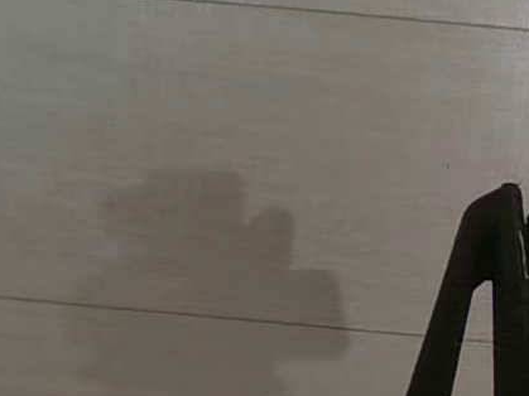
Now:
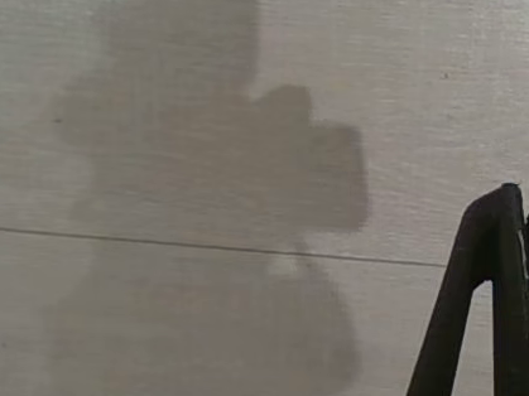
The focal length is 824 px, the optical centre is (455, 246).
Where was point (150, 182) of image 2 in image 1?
[188, 259]
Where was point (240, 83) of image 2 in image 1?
[271, 173]
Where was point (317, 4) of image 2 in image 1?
[340, 107]
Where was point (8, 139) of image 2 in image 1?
[66, 220]
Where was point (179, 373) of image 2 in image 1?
out of view
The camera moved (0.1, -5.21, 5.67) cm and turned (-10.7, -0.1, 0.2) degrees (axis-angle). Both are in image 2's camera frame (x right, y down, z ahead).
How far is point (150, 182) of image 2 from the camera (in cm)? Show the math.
Same point in image 1: (188, 259)
Lens distortion: small
Corrected for the turn = (188, 259) rotated by (10.7, 0.1, -0.2) degrees = (185, 105)
Parallax in y = 105 - 182 = -77 px
Pixels from centre = 105 - 246 = -141 px
Depth = (focal length * move down - pixels from centre * move ahead) / parallax = (824 * (-5.21) - (-141) * 5.67) / (-77) = (-4293.04 - (-799.47)) / (-77) = -3493.57 / (-77) = 45.4 cm
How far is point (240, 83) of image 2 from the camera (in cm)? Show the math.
Same point in image 1: (271, 173)
Lens distortion: small
Corrected for the turn = (271, 173) rotated by (10.7, 0.1, -0.2) degrees = (266, 14)
Parallax in y = 14 - 83 = -69 px
Pixels from centre = 14 - 246 = -232 px
Depth = (focal length * move down - pixels from centre * move ahead) / parallax = (824 * (-5.21) - (-232) * 5.67) / (-69) = (-4293.04 - (-1315.44)) / (-69) = -2977.6 / (-69) = 43.2 cm
